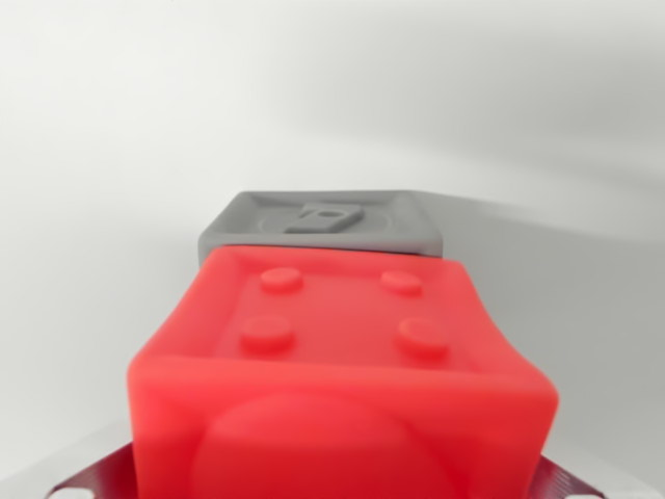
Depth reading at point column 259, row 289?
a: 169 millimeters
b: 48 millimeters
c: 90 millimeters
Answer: c
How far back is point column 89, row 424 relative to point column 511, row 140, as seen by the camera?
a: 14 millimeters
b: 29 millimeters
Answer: b
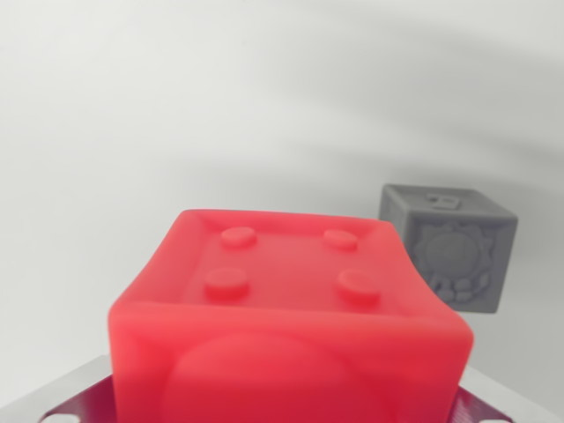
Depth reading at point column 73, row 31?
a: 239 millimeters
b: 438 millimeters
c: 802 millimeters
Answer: a
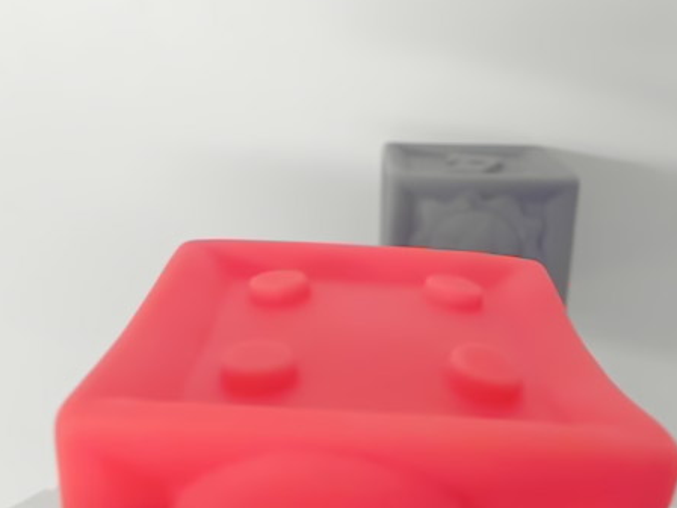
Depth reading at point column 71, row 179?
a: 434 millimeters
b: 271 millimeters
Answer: b
